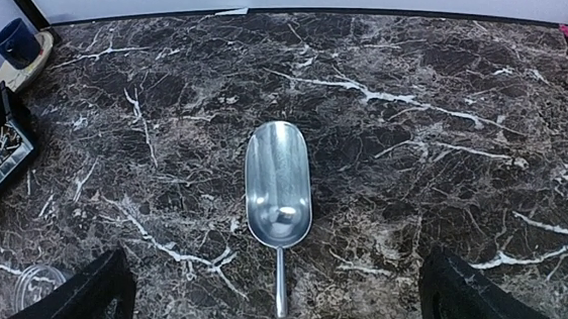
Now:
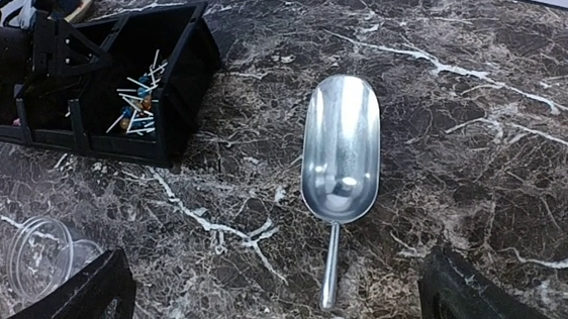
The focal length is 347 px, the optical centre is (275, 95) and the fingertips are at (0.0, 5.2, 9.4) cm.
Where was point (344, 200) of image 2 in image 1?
[286, 227]
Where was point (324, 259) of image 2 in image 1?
[275, 277]
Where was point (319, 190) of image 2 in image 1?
[265, 220]
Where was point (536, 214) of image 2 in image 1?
[460, 223]
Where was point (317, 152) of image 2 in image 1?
[259, 189]
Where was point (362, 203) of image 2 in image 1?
[302, 228]
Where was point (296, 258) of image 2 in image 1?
[253, 278]
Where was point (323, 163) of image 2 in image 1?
[265, 197]
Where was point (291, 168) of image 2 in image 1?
[242, 201]
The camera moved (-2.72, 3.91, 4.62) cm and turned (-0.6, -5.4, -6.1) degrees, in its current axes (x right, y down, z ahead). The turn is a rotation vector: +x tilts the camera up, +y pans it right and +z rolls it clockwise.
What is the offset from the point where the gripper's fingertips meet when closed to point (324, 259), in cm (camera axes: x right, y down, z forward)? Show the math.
Same point in image 1: (275, 277)
Lens distortion: too large to triangulate
Depth ≈ 24.6 cm
Right of the camera ≈ 3.8 cm
Down from the camera ≈ 12.6 cm
Offset = (right, down, depth) - fingertips = (3.8, 12.6, 24.6) - (0.0, 5.2, 9.4) = (3.8, 7.4, 15.2) cm
Is that point where the fingertips would close? no
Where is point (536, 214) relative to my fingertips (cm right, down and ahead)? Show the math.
Same point in image 1: (460, 223)
Lens distortion: too large to triangulate
Depth ≈ 21.4 cm
Right of the camera ≈ 21.1 cm
Down from the camera ≈ 9.6 cm
Offset = (right, down, depth) - fingertips = (21.1, 9.6, 21.4) - (0.0, 5.2, 9.4) = (21.1, 4.4, 12.0) cm
Is that point where the fingertips would close? no
